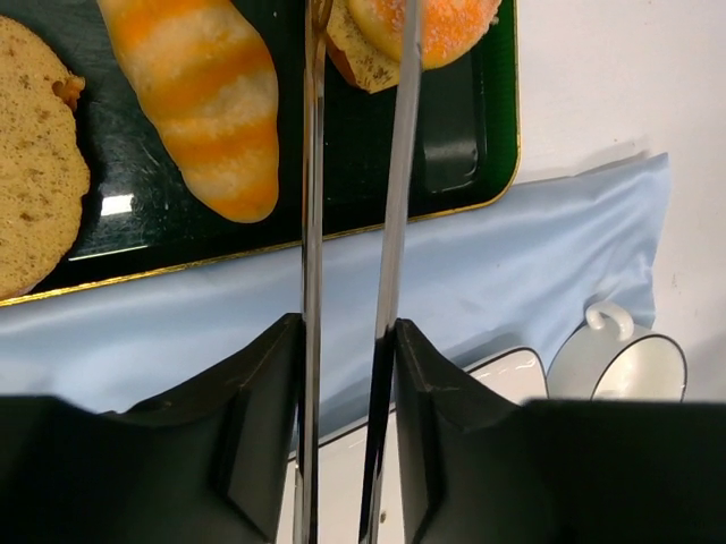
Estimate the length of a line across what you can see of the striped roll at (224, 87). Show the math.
Real span ≈ 5.9 cm
Opposite edges: (153, 124), (272, 64)
Span in the image = √((272 - 153)² + (124 - 64)²) = 133 px
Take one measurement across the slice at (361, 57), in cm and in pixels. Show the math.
Real span ≈ 4.1 cm
Opposite edges: (329, 19), (387, 87)
Span in the image = √((387 - 329)² + (87 - 19)²) = 89 px
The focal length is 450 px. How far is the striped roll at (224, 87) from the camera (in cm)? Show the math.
Depth = focal length × real span / span in the image = 450 × 5.9 / 133 = 20.0 cm
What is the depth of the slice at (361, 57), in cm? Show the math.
Depth = focal length × real span / span in the image = 450 × 4.1 / 89 = 20.7 cm
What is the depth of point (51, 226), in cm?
17.4
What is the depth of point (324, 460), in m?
0.266
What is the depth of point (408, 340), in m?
0.117
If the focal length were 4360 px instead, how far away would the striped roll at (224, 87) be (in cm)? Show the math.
Depth = focal length × real span / span in the image = 4360 × 5.9 / 133 = 193.4 cm
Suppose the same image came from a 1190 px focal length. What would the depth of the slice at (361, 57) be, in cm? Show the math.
Depth = focal length × real span / span in the image = 1190 × 4.1 / 89 = 54.8 cm
